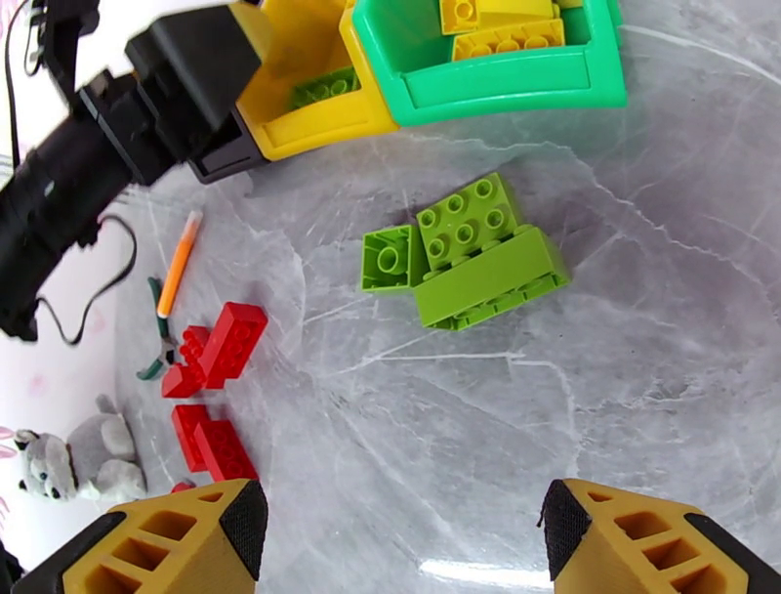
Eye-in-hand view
Question: Tell me whether the green brick at 521,269 is above or below the gripper axis in the wrist view, and how far.
Answer: Up: 2.3 cm

Question: Tell me whether the yellow bin at 315,42 is above or below the gripper axis in the wrist view, and how far.
Answer: Up: 14.2 cm

Question: Tell me whether the light-green studded plastic brick at 394,267 is above or below the gripper axis in the wrist view, and how far.
Answer: Up: 0.4 cm

Question: What left-right shift would put the TCP in line with the green brick at 521,269?
Answer: Right: 4.5 cm

Question: Determine the left-right offset of the light-green studded plastic brick at 394,267 from the fingertips.
Answer: Left: 0.6 cm

Question: How far should you strafe to line up with the yellow bin at 315,42?
Answer: Left: 7.3 cm

